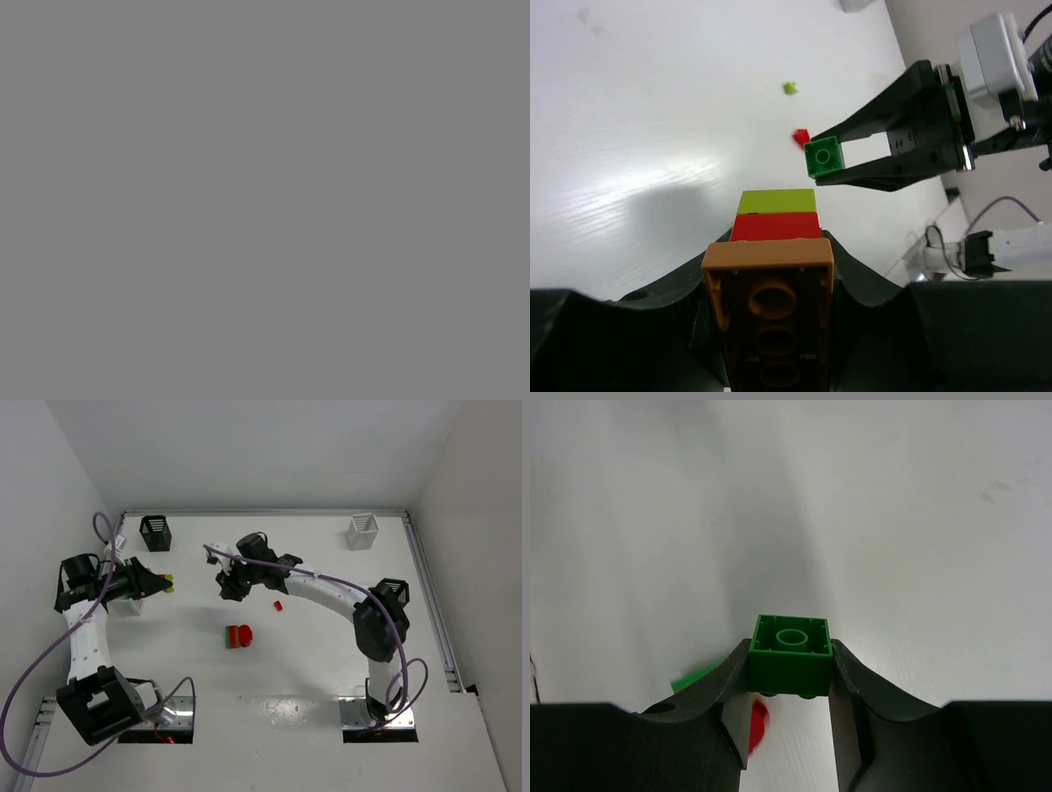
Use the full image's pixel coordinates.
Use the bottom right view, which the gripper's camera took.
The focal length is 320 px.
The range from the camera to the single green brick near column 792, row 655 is 11.8 cm.
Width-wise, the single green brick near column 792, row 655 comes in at 3.1 cm.
